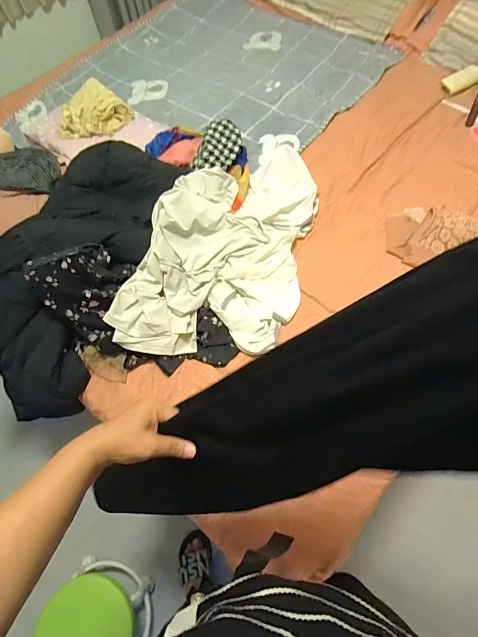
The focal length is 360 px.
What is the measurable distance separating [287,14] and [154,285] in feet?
5.112

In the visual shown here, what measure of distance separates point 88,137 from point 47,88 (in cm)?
52.6

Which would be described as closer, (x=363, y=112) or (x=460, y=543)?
(x=460, y=543)

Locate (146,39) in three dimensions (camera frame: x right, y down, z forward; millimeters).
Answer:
(-390, -1174, 1528)

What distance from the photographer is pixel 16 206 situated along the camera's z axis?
98.4 centimetres

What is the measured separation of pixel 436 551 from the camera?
1198 mm

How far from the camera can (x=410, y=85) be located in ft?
4.465

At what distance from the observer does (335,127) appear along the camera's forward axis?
1259 millimetres

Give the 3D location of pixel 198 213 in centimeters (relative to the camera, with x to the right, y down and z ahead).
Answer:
(-10.3, -26.4, 91.5)

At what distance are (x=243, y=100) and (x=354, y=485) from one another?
132.8cm

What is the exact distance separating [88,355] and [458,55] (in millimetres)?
1702

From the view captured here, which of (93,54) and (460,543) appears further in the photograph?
(93,54)

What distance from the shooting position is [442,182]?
1.136 meters

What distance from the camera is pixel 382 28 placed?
1.475 metres

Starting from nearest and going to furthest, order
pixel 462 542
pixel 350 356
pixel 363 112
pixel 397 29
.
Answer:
pixel 350 356, pixel 462 542, pixel 363 112, pixel 397 29

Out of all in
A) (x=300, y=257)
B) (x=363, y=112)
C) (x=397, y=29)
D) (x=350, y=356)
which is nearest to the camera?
(x=350, y=356)

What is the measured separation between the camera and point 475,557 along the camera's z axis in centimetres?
114.4

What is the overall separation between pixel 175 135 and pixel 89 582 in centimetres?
129.7

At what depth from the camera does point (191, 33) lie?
61.73 inches

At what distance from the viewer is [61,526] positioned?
0.363 meters

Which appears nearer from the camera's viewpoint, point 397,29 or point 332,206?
point 332,206

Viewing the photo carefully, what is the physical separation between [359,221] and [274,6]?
1.282 m

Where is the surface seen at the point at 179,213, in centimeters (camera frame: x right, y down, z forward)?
(-14.2, -25.3, 87.2)
